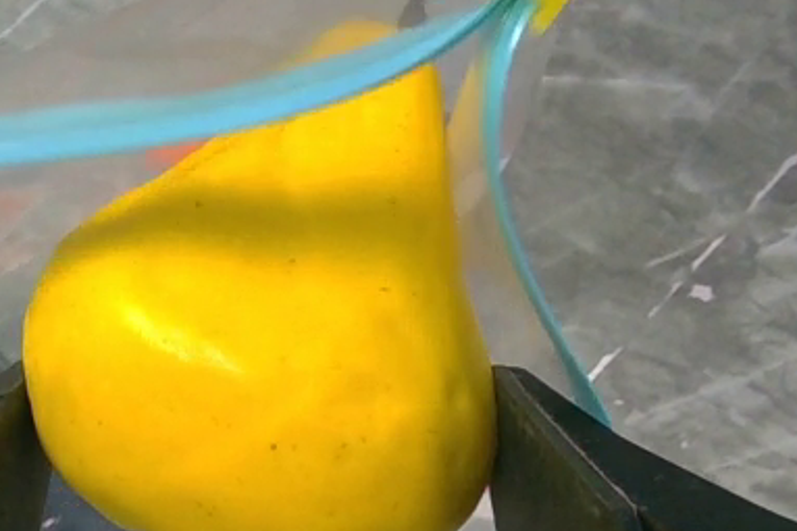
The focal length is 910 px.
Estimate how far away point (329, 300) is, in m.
0.118
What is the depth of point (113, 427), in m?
0.115
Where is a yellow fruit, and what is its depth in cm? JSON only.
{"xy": [261, 369], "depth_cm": 11.4}
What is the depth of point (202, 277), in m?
0.119
